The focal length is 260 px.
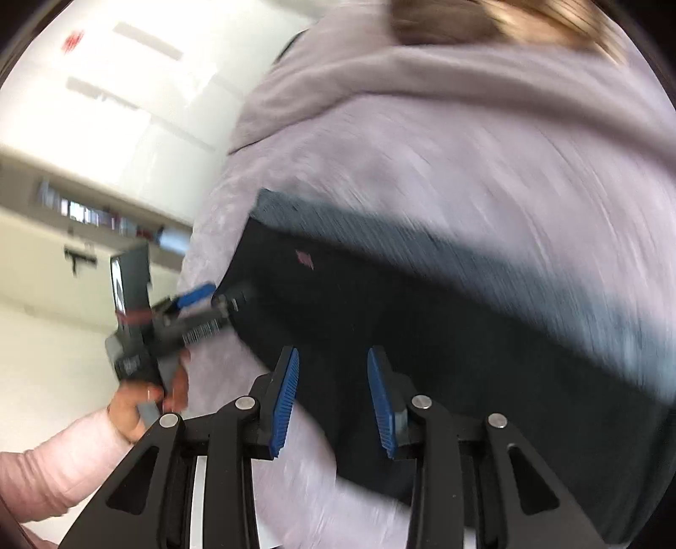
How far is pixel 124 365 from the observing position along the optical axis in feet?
0.622

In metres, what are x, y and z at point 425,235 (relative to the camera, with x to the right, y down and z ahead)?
(0.075, -0.042, 0.199)

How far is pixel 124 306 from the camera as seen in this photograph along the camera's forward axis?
19.6cm

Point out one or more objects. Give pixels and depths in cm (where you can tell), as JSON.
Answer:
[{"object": "shelf", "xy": [105, 215]}, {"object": "pink sleeve", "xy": [63, 460]}, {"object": "pants", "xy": [444, 320], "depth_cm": 17.0}]

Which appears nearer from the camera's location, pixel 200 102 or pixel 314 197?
pixel 314 197

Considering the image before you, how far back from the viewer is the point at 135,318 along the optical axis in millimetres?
205

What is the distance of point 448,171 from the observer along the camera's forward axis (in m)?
0.202

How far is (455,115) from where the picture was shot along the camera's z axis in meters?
0.208

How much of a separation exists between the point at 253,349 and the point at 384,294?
0.163 metres

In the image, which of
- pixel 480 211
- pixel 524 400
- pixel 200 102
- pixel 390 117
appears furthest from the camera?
pixel 200 102

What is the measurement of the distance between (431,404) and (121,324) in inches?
11.08

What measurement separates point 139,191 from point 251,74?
2.838 feet

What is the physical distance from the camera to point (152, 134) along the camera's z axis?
864 millimetres

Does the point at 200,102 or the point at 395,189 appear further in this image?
the point at 200,102

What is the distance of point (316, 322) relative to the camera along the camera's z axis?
0.241 m

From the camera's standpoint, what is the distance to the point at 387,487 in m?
0.157

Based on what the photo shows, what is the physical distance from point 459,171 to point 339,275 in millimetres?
149

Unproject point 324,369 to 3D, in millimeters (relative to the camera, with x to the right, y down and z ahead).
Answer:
(-7, 72, 221)
